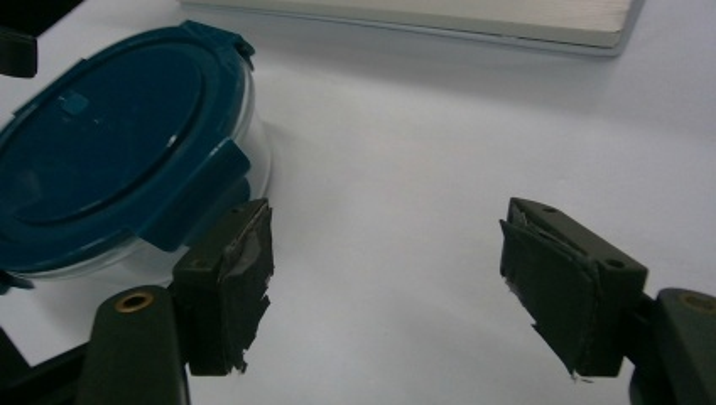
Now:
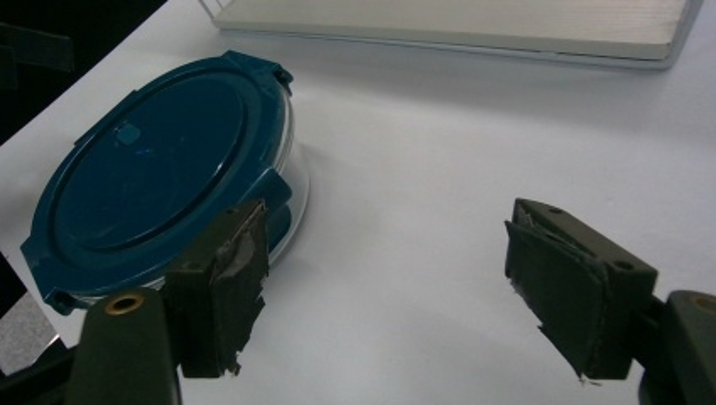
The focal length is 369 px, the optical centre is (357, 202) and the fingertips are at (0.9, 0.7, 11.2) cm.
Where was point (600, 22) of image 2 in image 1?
[557, 9]
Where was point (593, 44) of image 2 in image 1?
[550, 30]
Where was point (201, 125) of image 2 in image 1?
[155, 95]
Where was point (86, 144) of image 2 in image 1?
[29, 114]
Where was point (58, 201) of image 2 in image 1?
out of view
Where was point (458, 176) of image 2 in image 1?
[423, 156]
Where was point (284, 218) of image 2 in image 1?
[243, 191]
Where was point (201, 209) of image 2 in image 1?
[153, 180]
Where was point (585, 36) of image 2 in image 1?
[543, 21]
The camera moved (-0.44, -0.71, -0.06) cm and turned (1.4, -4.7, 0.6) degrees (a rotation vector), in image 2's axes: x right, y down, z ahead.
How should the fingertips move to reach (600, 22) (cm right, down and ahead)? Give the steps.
Match in image 1: (557, 9)
Lens distortion: small
Without the rotation = (557, 9) rotated by (-1.4, 4.7, -0.6) degrees = (593, 9)
Shift in y = 9 − 22 = -13 px
Pixels from centre = 9 − 202 = -193 px
Depth = (focal length × move down − pixels from centre × move ahead) ÷ shift = (369 × (-0.71) − (-193) × (-0.06)) ÷ (-13) = (-261.99 − 11.58) ÷ (-13) = -273.57 ÷ (-13) = 21.0 cm
Right of the camera ≈ 14.0 cm
Down from the camera ≈ -10.4 cm
Offset = (right, down, depth) − fingertips = (14.0, -10.4, 21.0) − (0.9, 0.7, 11.2) = (13.1, -11.1, 9.8) cm
Between the fingers? no
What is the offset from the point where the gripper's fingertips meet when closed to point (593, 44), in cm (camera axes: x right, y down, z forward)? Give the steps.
Match in image 1: (550, 30)
Lens distortion: small
Without the rotation = (550, 30) rotated by (-1.4, 4.7, -0.6) degrees = (586, 31)
Shift in y = 31 − 44 = -13 px
Pixels from centre = 31 − 202 = -171 px
Depth = (focal length × move down − pixels from centre × move ahead) ÷ shift = (369 × (-0.71) − (-171) × (-0.06)) ÷ (-13) = (-261.99 − 10.26) ÷ (-13) = -272.25 ÷ (-13) = 20.9 cm
Right of the camera ≈ 13.6 cm
Down from the camera ≈ -9.0 cm
Offset = (right, down, depth) − fingertips = (13.6, -9.0, 20.9) − (0.9, 0.7, 11.2) = (12.7, -9.7, 9.7) cm
Between the fingers? no
